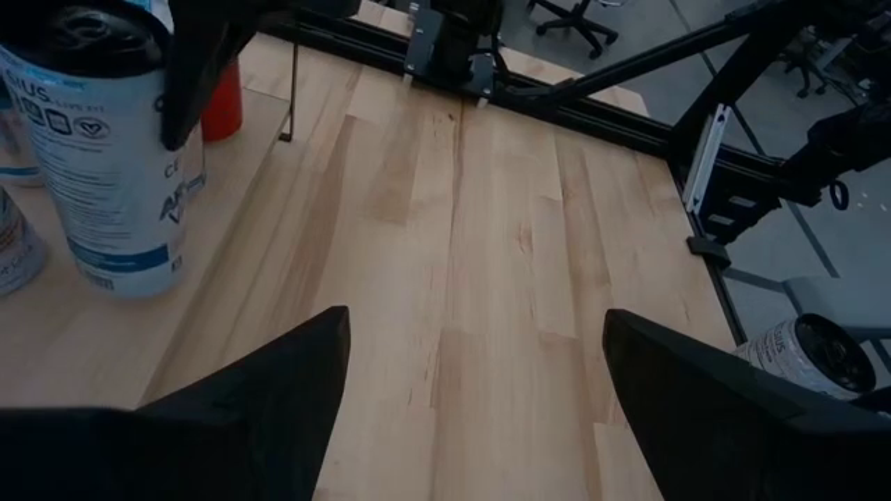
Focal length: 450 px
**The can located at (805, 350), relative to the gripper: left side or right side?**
right

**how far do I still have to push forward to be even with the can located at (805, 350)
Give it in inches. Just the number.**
5.9

